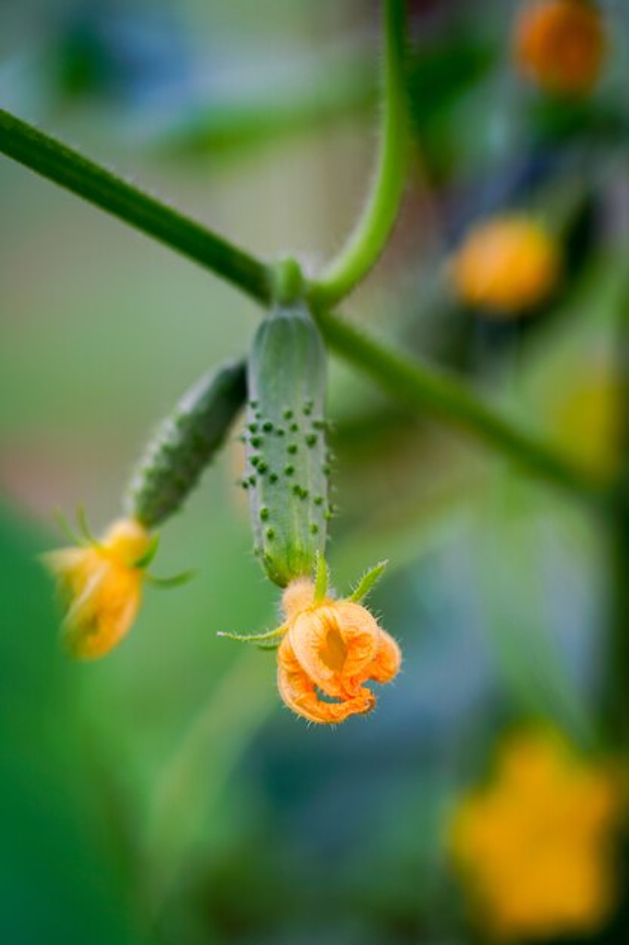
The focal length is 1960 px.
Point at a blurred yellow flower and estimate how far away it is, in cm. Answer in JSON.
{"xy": [540, 841], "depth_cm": 44.5}
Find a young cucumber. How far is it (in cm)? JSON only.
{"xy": [288, 444], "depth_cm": 28.6}
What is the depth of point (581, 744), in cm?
39.8
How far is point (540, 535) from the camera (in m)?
0.436
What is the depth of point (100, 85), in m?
0.470
